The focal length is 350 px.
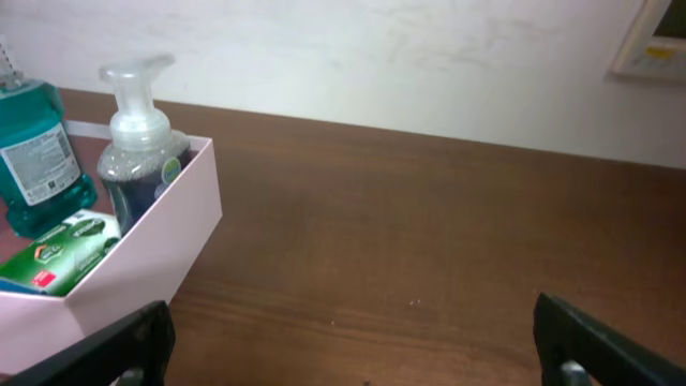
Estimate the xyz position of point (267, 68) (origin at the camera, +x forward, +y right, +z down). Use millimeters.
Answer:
(577, -120, -206)

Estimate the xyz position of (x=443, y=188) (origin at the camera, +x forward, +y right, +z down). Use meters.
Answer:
(0.465, 0.138, -0.005)

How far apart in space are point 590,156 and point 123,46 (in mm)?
820

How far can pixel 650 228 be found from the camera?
16.98 inches

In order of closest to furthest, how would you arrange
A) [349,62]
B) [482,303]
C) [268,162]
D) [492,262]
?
1. [482,303]
2. [492,262]
3. [268,162]
4. [349,62]

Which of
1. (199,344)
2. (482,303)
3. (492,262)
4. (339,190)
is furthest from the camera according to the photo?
(339,190)

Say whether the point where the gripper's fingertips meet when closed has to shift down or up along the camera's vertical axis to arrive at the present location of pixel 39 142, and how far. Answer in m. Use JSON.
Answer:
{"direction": "up", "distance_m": 0.077}

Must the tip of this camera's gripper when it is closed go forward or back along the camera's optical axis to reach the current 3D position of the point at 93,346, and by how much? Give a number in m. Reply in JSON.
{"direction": "back", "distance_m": 0.029}

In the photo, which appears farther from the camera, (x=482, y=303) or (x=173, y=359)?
(x=482, y=303)

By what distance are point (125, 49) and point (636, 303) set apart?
77.5 cm

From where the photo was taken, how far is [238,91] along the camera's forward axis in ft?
1.982

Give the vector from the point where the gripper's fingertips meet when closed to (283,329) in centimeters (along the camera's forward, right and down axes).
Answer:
(17.6, -4.4, 7.3)

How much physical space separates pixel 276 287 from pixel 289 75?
393mm

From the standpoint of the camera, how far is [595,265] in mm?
367

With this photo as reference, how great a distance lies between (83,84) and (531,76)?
0.771 metres

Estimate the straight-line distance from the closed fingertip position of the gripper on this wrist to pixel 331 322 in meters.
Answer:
0.199

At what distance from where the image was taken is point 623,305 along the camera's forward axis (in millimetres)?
324

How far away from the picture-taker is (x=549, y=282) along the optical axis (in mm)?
339

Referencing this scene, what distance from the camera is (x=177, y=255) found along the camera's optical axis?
28.2 centimetres

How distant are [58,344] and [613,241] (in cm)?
52.3

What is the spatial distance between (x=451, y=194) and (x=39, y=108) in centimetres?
43.7

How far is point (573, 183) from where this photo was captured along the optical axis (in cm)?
51.1

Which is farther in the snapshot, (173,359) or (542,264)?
(542,264)

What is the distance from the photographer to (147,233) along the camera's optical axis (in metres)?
0.234

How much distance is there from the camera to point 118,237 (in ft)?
0.999

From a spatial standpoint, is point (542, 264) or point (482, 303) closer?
point (482, 303)

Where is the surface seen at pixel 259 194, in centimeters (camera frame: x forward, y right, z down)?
(41.6, -9.5, 0.3)
